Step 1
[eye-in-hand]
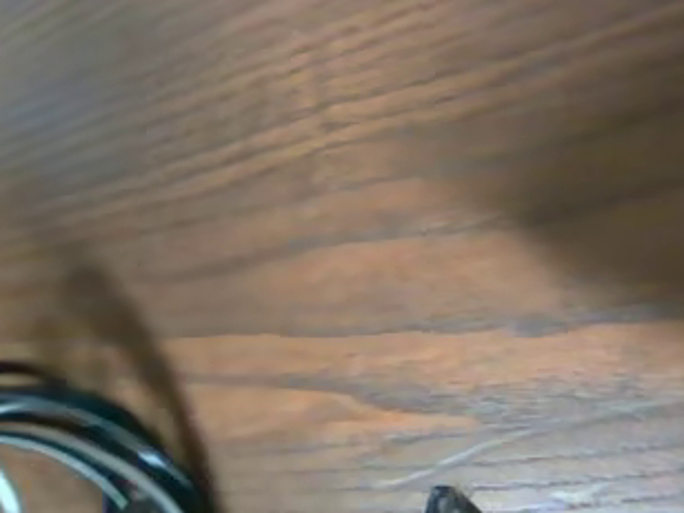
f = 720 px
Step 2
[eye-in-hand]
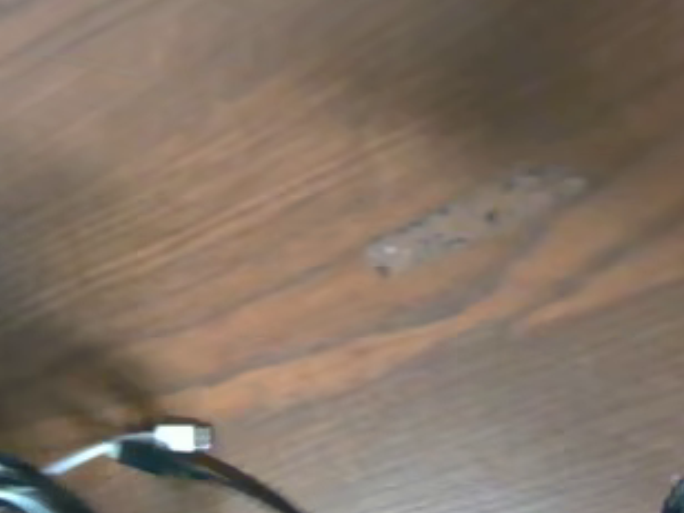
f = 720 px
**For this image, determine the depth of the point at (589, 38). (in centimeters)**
27.6

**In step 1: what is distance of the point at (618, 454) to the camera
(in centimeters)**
16.4

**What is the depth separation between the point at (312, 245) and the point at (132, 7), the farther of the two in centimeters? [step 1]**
3.9

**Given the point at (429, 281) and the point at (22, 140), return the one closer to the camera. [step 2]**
point at (429, 281)

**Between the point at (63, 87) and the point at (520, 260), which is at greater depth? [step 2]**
point at (63, 87)

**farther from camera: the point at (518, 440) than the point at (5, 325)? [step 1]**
No.

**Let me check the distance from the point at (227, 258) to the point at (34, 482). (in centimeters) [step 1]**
11.3

